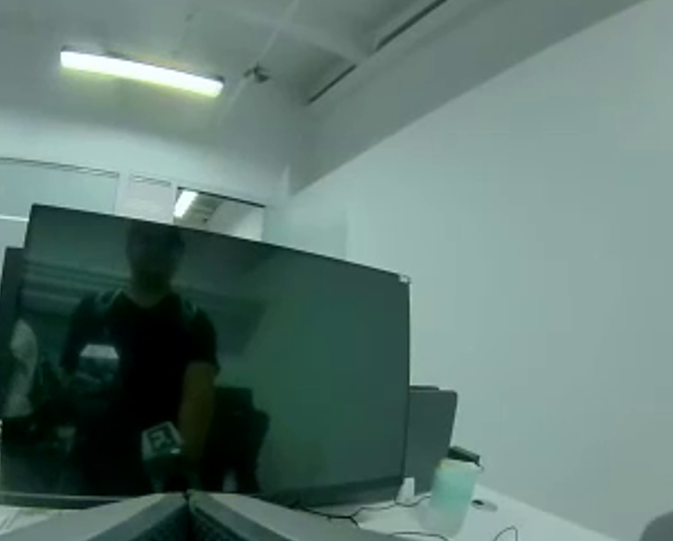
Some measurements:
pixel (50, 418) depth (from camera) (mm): 250
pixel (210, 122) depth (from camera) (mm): 3201
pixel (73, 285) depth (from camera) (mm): 304
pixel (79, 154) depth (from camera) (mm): 2389
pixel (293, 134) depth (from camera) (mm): 3789
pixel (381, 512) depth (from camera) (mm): 642
